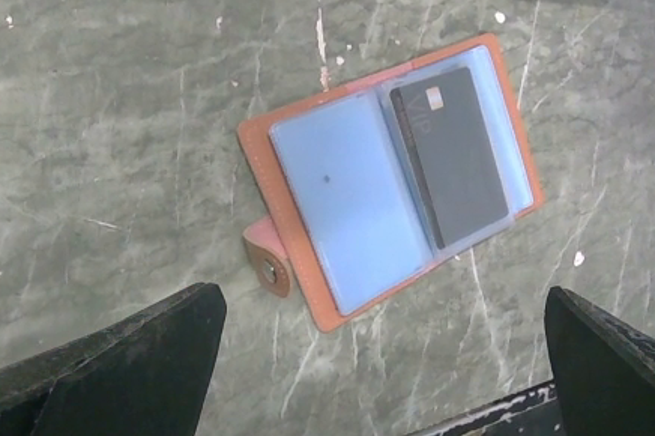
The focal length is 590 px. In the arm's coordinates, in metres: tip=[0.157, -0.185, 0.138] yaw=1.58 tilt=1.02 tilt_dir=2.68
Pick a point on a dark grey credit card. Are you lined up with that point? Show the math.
Dark grey credit card: at (442, 127)
Where the gripper would land, going straight down: (233, 270)
Error right in the image: about 0.106 m
Error up in the image: about 0.071 m
Image right, in the arm's axes = (cos(yaw), sin(yaw)) = (cos(1.58), sin(1.58)) = (-0.009, 1.000)
Image up, in the arm's axes = (-sin(yaw), cos(yaw)) = (-1.000, -0.009)
Move = error right * image right + error up * image up = 0.106 * (-0.009, 1.000) + 0.071 * (-1.000, -0.009) = (-0.072, 0.105) m
Goal = tip + move = (0.157, -0.185) + (-0.072, 0.105) = (0.085, -0.080) m
Distance to move = sqrt((-0.072)^2 + 0.105^2) = 0.127 m
Lined up (within 0.02 m)? 0.127 >= 0.02, so no
